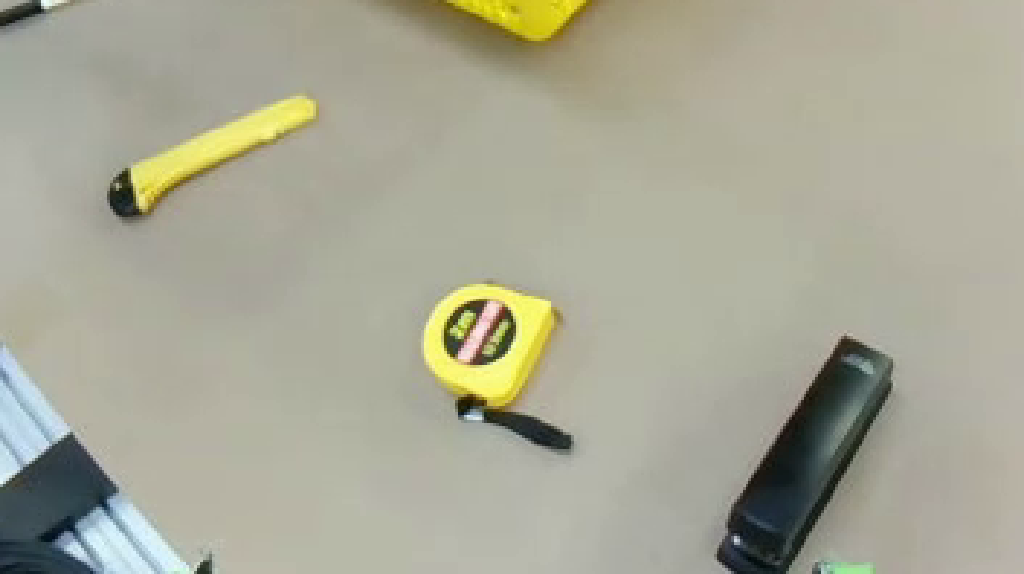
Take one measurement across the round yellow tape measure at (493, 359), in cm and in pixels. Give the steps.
Actual size ≈ 7.2 cm
Opposite edges: (483, 286), (502, 424)
Size in the image = √((502 − 483)² + (424 − 286)²) = 139 px
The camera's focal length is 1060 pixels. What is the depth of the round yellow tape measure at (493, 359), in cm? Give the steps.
Depth = focal length × actual size ÷ size in the image = 1060 × 7.2 ÷ 139 = 54.9 cm
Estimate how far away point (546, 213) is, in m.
0.584
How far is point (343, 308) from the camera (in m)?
0.580
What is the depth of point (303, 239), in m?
0.610
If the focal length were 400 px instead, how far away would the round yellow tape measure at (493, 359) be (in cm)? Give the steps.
Depth = focal length × actual size ÷ size in the image = 400 × 7.2 ÷ 139 = 20.7 cm
